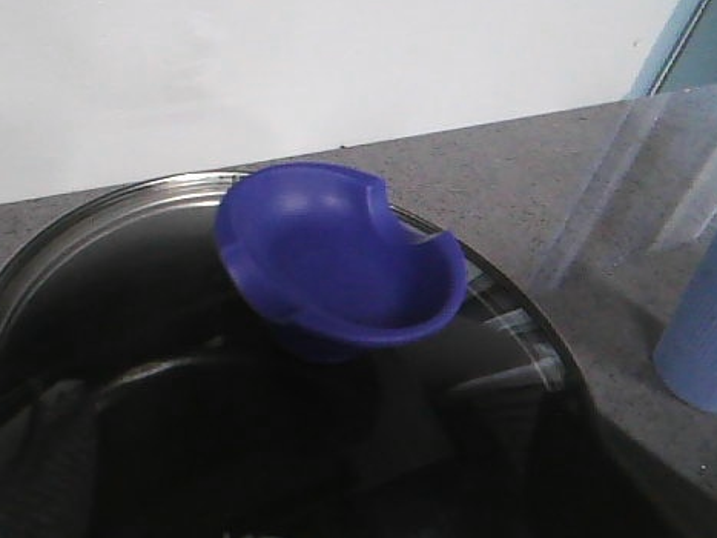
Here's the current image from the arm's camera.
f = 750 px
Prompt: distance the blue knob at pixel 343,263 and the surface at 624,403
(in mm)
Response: 306 millimeters

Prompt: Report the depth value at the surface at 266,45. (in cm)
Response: 45.0 centimeters

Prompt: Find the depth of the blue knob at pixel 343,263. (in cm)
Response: 18.8 centimeters

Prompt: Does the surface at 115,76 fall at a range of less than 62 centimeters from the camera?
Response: Yep

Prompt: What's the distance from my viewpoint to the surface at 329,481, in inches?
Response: 6.7 inches

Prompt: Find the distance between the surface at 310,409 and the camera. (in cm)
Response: 18.3 centimeters

